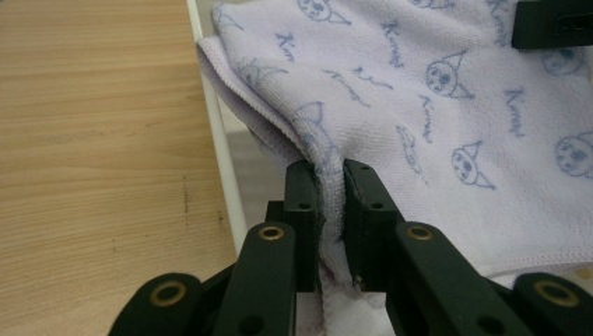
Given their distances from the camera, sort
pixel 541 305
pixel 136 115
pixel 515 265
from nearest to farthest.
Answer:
pixel 541 305
pixel 515 265
pixel 136 115

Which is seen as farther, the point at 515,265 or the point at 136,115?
the point at 136,115

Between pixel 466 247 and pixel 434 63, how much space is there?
101 mm

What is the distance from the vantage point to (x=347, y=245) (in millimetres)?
93

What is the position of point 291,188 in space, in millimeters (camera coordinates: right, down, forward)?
(-1, 6, 89)

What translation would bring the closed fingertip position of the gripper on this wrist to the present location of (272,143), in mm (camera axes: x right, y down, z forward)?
(-19, -17, 5)

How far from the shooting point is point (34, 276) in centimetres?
17.0

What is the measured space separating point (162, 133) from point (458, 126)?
0.21 m

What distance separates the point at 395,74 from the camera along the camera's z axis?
0.17 metres

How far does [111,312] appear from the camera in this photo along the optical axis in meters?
0.17

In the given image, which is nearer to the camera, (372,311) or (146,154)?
(372,311)

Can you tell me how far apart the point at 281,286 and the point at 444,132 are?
0.14m

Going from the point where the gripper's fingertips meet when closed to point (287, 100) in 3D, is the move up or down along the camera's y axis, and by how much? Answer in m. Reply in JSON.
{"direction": "up", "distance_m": 0.030}

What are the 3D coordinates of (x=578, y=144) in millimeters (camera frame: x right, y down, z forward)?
(156, -13, 167)

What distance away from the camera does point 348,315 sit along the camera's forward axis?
9.6cm

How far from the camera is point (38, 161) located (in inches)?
8.31

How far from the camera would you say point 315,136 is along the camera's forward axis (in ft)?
0.32

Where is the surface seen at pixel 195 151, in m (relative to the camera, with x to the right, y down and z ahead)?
(-0.078, -0.013, 0.233)

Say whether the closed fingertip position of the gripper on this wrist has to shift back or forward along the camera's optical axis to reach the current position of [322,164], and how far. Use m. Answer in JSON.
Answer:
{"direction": "back", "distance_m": 0.018}

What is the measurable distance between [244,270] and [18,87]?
0.30 metres

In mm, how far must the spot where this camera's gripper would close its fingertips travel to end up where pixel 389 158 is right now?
36

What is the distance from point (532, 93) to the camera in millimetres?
171

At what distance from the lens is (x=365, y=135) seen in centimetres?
11.5

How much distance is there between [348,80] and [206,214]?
0.13 meters

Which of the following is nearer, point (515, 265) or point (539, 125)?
point (515, 265)

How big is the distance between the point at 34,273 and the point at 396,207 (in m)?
0.20

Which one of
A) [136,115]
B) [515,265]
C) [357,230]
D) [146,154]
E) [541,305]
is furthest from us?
[136,115]
